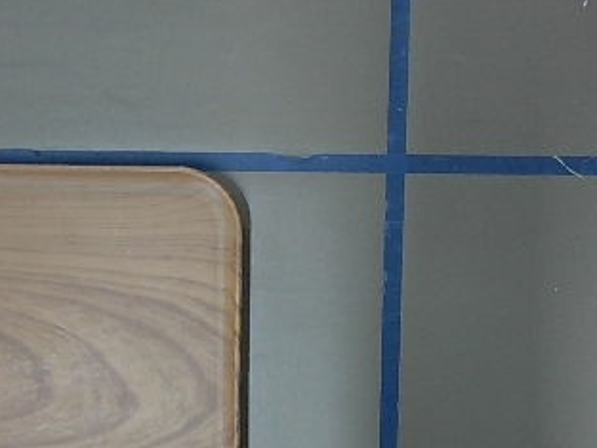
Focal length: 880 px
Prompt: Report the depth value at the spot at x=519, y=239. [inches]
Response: 18.6 in.

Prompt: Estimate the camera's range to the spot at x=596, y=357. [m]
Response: 0.477 m.

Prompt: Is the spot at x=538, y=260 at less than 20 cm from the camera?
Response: No.

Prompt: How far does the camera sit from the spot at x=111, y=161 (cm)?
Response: 47.5 cm.

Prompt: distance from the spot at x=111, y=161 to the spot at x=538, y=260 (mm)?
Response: 236 mm.

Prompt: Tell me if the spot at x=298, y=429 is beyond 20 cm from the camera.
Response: Yes.

